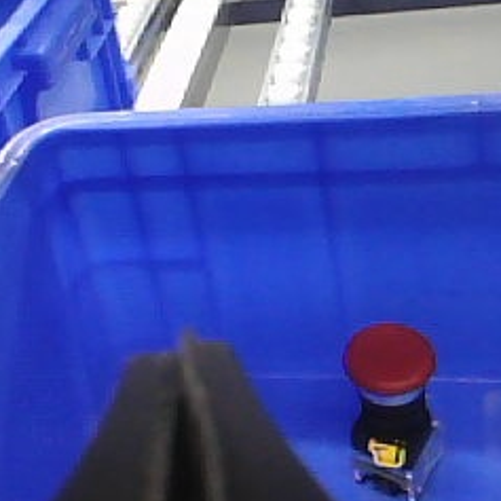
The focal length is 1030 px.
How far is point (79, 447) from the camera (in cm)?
51.5
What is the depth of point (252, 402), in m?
0.098
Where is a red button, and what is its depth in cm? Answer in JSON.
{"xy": [390, 356], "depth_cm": 43.9}
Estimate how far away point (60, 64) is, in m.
0.658
